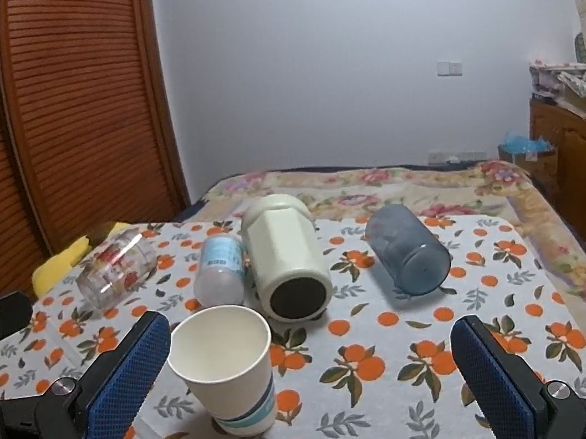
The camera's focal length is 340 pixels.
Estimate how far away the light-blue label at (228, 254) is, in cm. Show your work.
Physical span ≈ 4.7 cm
Endpoints: (203, 247), (242, 258)
Span in pixels = √((242 − 203)² + (258 − 247)²) = 41 px
Distance from the camera = focal length × physical span / span in pixels = 340 × 4.7 / 41 = 39.0 cm
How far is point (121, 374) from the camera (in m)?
0.07
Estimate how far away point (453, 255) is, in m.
0.40
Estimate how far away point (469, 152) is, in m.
2.16
